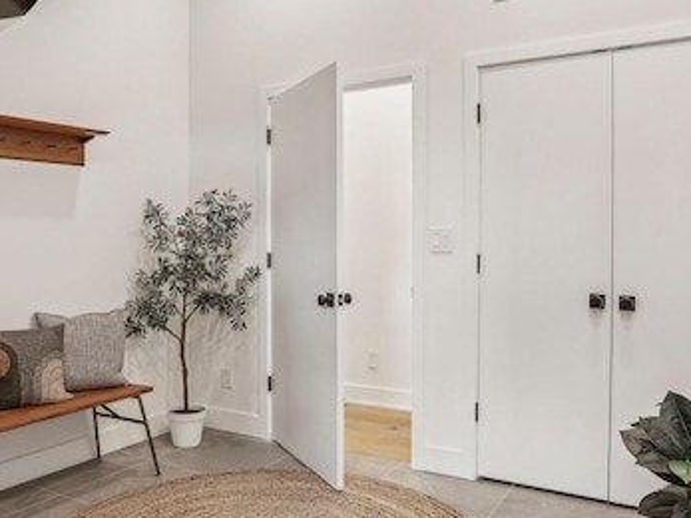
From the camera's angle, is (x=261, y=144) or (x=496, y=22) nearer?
(x=496, y=22)

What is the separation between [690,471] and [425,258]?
201 cm

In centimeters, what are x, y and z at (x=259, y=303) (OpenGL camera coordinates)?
(-54, -28, -401)

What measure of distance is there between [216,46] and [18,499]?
113 inches

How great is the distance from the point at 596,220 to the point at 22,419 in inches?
108

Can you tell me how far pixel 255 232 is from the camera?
13.2 ft

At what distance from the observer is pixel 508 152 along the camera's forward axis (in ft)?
10.7

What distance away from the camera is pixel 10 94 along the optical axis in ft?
10.5

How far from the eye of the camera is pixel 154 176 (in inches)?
159

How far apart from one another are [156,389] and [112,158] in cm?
147

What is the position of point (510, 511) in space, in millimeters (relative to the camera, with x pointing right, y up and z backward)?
(746, -1145, -3012)

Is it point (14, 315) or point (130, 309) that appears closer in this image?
point (14, 315)

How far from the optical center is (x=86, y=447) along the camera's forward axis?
3604mm

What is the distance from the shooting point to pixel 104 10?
3.69 meters

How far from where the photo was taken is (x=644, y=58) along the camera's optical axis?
9.69ft

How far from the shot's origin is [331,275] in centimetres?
325

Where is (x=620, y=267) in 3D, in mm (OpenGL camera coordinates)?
(1248, -39, -3025)

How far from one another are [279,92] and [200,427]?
209 centimetres

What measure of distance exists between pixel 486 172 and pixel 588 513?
1.65 m

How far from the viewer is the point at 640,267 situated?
2.99 metres
